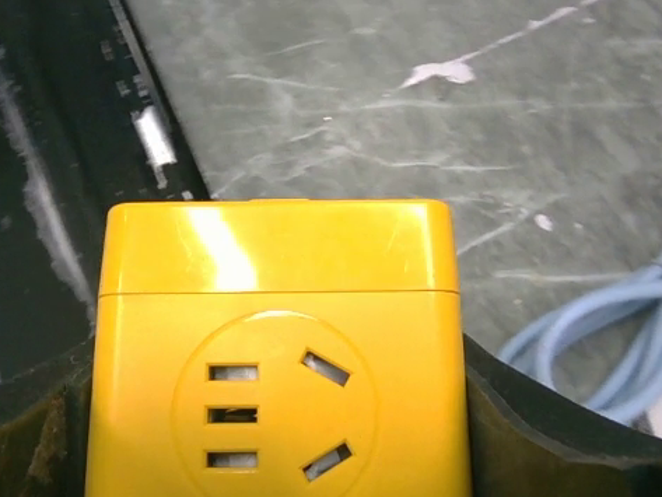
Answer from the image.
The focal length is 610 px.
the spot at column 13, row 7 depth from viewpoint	0.290 meters
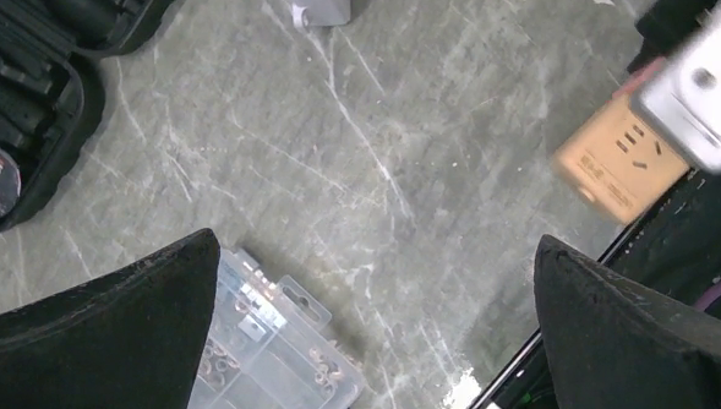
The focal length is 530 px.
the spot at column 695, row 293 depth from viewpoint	0.341 meters
